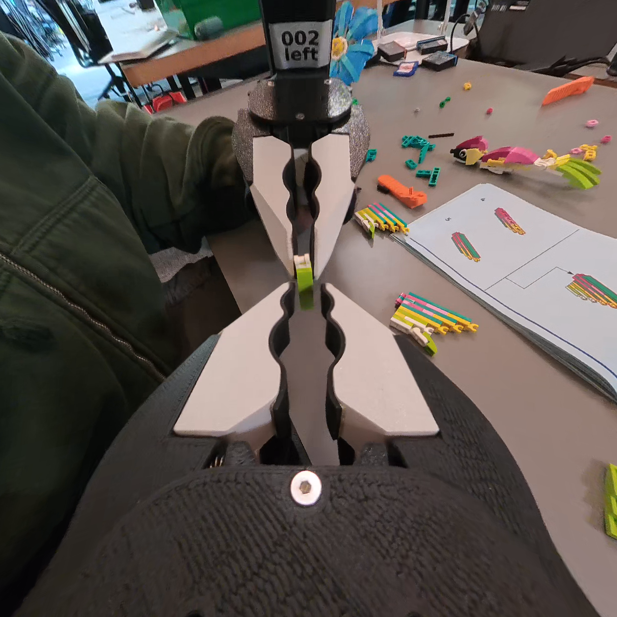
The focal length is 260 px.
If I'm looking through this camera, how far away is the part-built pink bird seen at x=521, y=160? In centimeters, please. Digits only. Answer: 26.7
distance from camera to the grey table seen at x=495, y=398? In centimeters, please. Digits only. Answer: 16.5
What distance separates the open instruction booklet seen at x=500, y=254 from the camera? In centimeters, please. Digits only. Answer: 22.5
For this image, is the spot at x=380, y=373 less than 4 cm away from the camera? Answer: nope
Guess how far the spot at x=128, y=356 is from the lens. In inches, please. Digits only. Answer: 9.3
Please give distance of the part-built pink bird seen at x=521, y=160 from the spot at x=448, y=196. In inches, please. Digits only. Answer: 2.9
